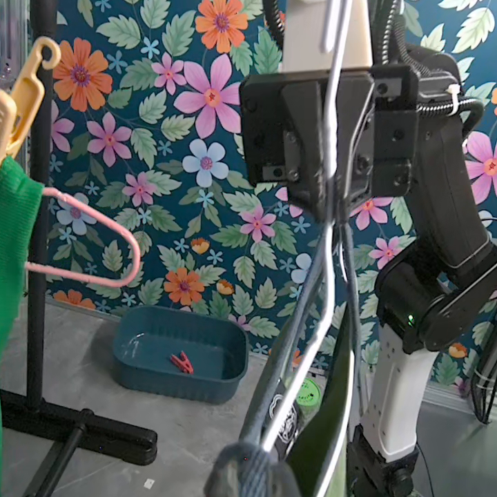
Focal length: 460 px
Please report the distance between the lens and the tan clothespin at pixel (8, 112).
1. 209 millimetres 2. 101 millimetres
1
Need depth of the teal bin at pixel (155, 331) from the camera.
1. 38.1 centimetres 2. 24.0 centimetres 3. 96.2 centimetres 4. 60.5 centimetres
3
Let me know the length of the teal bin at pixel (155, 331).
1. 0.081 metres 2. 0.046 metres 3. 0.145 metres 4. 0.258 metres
4
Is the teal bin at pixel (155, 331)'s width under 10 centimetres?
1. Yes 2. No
2
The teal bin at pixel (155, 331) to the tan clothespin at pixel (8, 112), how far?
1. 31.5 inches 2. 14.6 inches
1
